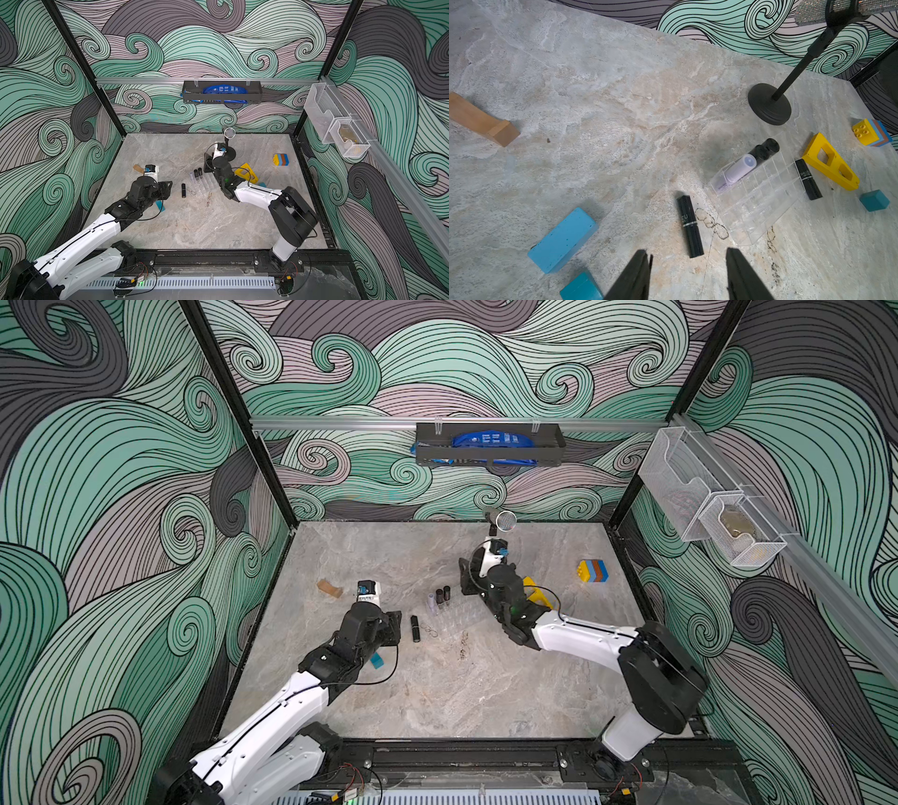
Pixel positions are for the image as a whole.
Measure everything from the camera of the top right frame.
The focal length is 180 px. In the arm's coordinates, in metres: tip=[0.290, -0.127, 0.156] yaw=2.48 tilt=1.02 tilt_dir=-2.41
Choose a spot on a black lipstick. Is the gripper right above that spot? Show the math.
Black lipstick: at (808, 178)
Where the gripper would land: (654, 262)
Offset right in the image: about 0.281 m
Offset up in the image: about 0.133 m
Image right, in the arm's axes = (cos(yaw), sin(yaw)) = (cos(2.48), sin(2.48)) = (-0.789, 0.614)
Image up, in the arm's axes = (-sin(yaw), cos(yaw)) = (-0.614, -0.789)
Move = offset right * image right + offset up * image up = 0.281 * (-0.789, 0.614) + 0.133 * (-0.614, -0.789) = (-0.303, 0.068) m
New position = tip + move = (0.290, -0.127) + (-0.303, 0.068) = (-0.013, -0.059) m
Length of the move = sqrt((-0.303)^2 + 0.068^2) = 0.311 m
Lined up (within 0.02 m)? 0.311 >= 0.02, so no
